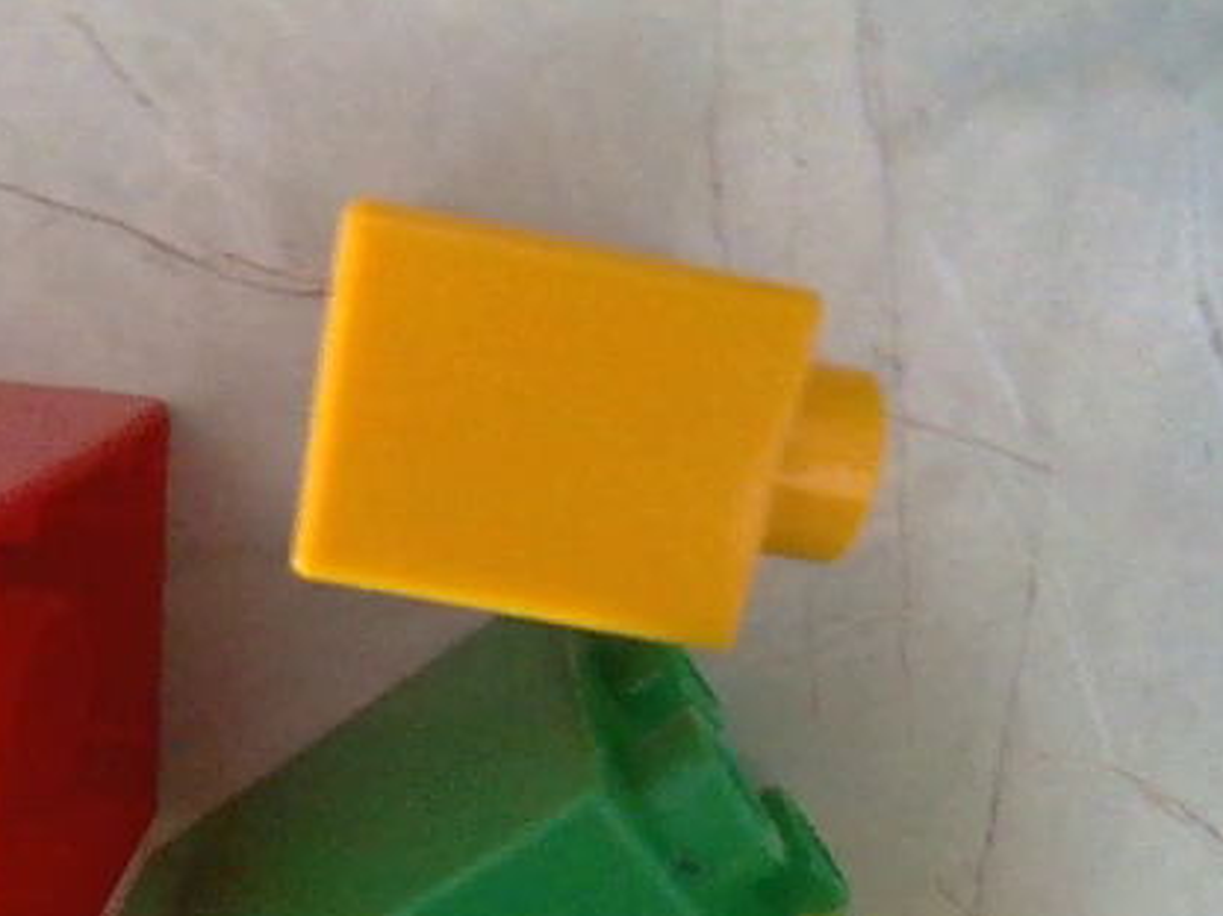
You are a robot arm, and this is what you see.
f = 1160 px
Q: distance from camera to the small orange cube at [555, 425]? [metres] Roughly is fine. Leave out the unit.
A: 0.05
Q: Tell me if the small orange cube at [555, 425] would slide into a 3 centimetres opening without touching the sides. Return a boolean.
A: True
